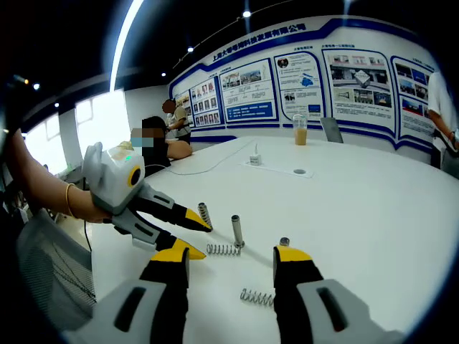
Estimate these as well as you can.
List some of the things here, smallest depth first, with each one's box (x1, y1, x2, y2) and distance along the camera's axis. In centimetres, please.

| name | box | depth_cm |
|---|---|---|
| metal spring | [240, 288, 274, 307] | 12.5 |
| metal cylindrical pin | [280, 237, 290, 247] | 14.9 |
| metal spring | [207, 244, 241, 257] | 21.5 |
| metal cylindrical pin | [232, 215, 245, 248] | 21.8 |
| metal spring | [198, 203, 213, 229] | 24.9 |
| white power adapter | [250, 144, 262, 166] | 53.9 |
| plastic cup with drink | [293, 114, 307, 145] | 73.0 |
| gray mesh chair | [321, 118, 344, 143] | 95.6 |

